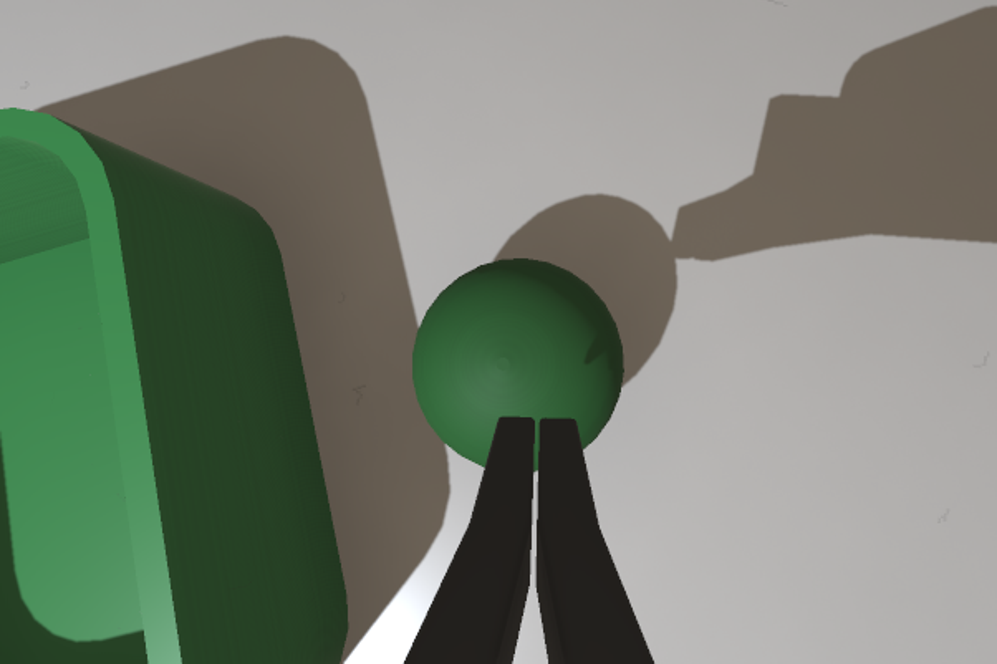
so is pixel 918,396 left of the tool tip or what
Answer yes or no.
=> no
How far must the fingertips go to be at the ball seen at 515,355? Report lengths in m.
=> Straight-line range from the fingertips to the ball seen at 515,355: 0.031 m.
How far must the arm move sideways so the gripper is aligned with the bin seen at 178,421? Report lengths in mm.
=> I need to move sideways to line up with the bin seen at 178,421, and the move is 80 mm to the left.
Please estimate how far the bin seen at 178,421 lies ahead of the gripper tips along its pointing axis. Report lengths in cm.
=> Depth-wise, along the approach, the bin seen at 178,421 lies in front of the fingers by 2.2 cm.
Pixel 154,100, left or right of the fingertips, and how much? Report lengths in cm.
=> Taken left-right from the claw, pixel 154,100 is located 14.1 cm to the left.
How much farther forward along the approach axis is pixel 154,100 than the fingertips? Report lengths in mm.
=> The gripper's remaining advance to be level with pixel 154,100 is 131 mm.
